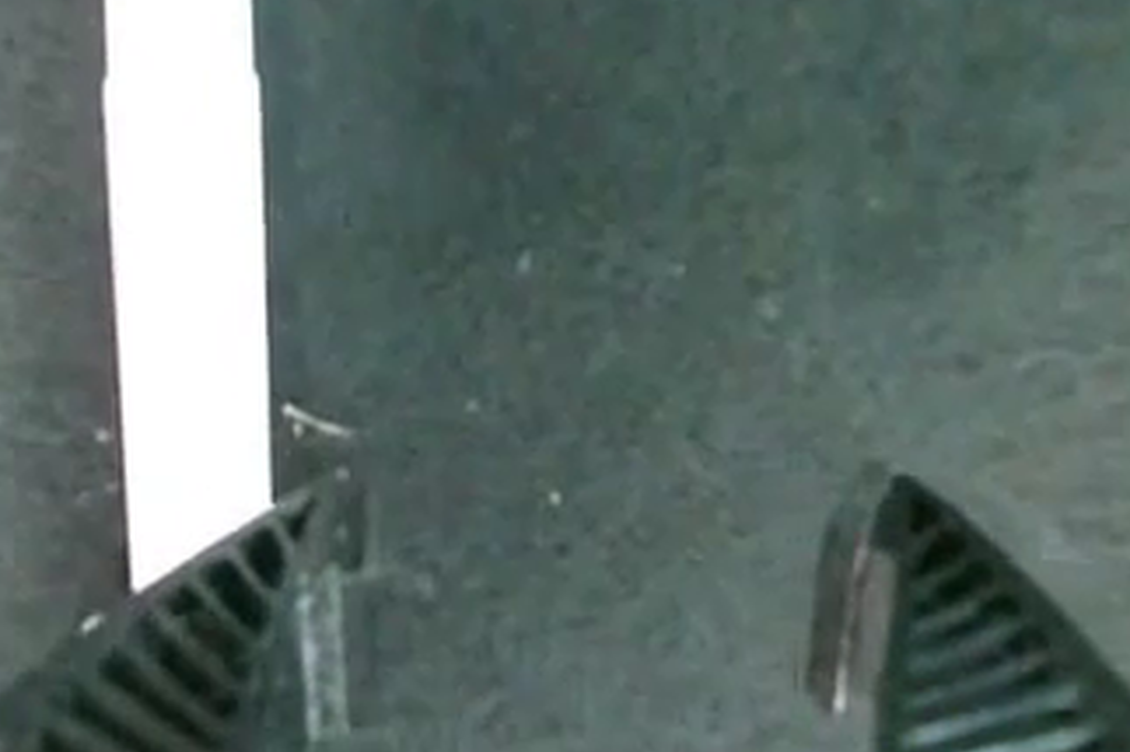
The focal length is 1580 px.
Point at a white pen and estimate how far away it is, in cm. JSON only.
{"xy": [180, 208], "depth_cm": 15.5}
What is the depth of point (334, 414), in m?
0.162
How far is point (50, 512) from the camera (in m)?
0.162
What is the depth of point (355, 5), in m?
0.151
